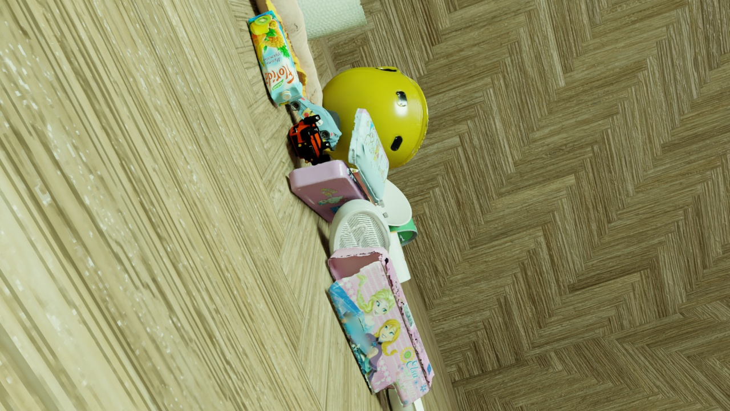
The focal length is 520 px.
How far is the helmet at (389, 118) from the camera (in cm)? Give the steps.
Edges: (323, 105), (427, 105)
True size ≈ 19.5 cm
Apparent size = 427 − 323 = 104 px
Depth = focal length × true size ÷ apparent size = 520 × 19.5 ÷ 104 = 97.5 cm
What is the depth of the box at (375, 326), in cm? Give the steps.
Edges: (349, 247), (408, 405)
True size ≈ 22.1 cm
Apparent size = √((408 − 349)² + (405 − 247)²) = 169 px
Depth = focal length × true size ÷ apparent size = 520 × 22.1 ÷ 169 = 68.0 cm
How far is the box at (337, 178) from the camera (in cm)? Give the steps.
Edges: (318, 114), (318, 214)
True size ≈ 13.5 cm
Apparent size = 214 − 114 = 100 px
Depth = focal length × true size ÷ apparent size = 520 × 13.5 ÷ 100 = 70.2 cm
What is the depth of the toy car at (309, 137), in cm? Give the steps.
Edges: (301, 119), (317, 164)
True size ≈ 6.5 cm
Apparent size = √((317 − 301)² + (164 − 119)²) = 48 px
Depth = focal length × true size ÷ apparent size = 520 × 6.5 ÷ 48 = 70.4 cm
